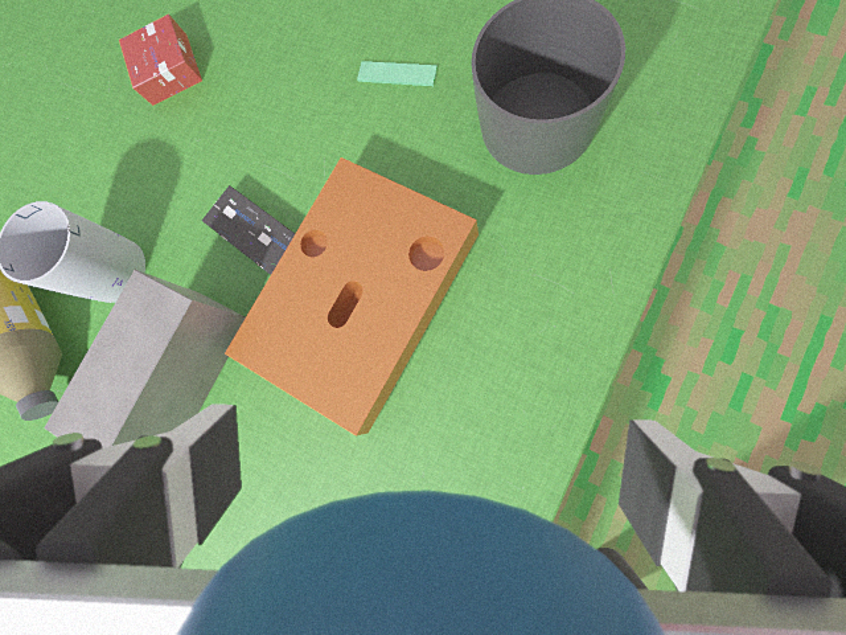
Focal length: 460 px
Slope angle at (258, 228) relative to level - 0°
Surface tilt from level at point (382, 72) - 0°
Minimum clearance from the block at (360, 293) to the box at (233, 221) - 5mm
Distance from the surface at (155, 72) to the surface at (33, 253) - 225mm
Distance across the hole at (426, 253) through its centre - 32mm
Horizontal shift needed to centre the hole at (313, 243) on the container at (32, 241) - 239mm
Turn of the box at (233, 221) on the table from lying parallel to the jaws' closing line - 35°
